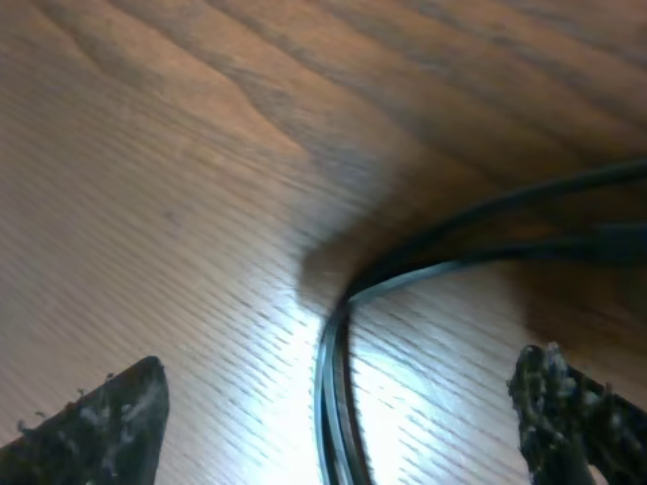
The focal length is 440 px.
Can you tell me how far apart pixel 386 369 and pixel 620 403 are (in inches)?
2.42

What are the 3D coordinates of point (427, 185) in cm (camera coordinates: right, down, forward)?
(2.7, -1.5, 11.2)

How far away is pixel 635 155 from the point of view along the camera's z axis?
9.5cm

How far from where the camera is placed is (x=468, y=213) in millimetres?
109

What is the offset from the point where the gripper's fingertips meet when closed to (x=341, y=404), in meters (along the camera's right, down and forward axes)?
(0.004, 0.013, 0.034)

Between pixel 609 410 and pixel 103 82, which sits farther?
pixel 103 82

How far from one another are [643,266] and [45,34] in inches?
7.72

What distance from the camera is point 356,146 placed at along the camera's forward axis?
0.118m

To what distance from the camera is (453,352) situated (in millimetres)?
115

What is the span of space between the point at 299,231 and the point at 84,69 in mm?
96

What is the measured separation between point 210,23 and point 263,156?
0.043m

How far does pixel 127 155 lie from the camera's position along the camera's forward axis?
147 millimetres

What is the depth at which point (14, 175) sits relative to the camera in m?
0.168

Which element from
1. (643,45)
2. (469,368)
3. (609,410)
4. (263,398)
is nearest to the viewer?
(609,410)

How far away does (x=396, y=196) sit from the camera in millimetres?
116

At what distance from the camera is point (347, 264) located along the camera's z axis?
0.123 metres

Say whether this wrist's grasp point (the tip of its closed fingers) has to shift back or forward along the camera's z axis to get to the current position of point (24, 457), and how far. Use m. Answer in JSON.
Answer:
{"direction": "back", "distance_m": 0.035}

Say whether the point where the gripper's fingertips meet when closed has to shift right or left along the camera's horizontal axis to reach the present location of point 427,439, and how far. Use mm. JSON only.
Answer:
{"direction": "right", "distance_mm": 28}

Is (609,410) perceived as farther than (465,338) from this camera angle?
No

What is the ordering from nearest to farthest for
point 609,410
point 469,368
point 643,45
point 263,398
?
point 609,410 → point 643,45 → point 469,368 → point 263,398

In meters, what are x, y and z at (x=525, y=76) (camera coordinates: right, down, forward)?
(0.047, -0.039, 0.101)

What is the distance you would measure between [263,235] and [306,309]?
1.01 inches

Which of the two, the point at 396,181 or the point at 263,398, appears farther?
the point at 263,398

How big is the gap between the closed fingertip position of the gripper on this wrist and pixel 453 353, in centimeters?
4.0

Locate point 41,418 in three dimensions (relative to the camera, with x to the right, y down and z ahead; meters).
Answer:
(-0.117, 0.073, 0.181)

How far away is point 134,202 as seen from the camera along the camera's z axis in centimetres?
14.8

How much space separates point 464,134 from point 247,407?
106mm
